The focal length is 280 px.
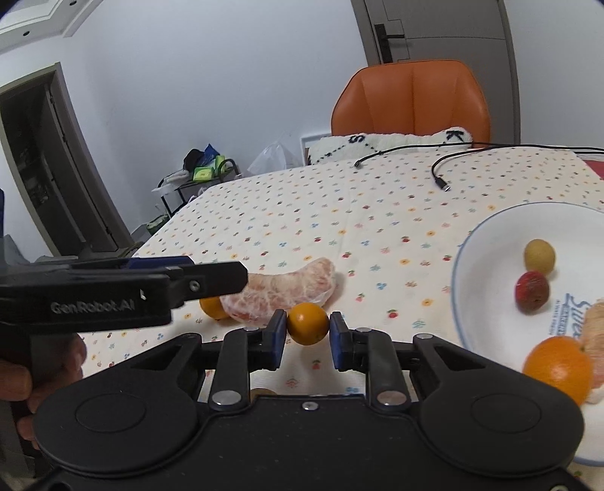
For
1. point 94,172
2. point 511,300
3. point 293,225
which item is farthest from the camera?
point 94,172

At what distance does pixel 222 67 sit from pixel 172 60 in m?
0.426

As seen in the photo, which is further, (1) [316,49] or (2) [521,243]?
(1) [316,49]

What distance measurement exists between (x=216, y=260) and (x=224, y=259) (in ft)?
0.038

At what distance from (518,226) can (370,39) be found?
151.5cm

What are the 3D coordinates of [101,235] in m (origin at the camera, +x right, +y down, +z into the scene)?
(-2.174, -0.147, 2.348)

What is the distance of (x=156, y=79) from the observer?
1.554 m

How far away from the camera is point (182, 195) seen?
1.930 meters

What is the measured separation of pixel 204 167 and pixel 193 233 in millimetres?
1526

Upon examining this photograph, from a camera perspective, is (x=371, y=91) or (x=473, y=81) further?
(x=371, y=91)

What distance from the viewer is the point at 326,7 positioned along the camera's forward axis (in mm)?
1123

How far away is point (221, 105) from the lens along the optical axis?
162.1cm

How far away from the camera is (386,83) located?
0.714 metres

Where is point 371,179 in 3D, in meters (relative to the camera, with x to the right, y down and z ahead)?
(0.084, -0.096, 0.375)

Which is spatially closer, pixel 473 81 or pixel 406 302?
pixel 406 302

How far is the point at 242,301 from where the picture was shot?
0.189m

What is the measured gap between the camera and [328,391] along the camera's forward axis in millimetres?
150

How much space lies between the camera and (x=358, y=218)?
0.980 feet

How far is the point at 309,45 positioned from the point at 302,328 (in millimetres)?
1664

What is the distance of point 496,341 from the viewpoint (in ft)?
0.433

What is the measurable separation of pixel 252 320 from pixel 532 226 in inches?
8.90

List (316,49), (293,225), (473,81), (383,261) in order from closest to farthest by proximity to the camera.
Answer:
(383,261), (293,225), (473,81), (316,49)

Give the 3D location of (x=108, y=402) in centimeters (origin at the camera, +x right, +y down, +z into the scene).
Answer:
(-4.5, 3.4, 4.4)
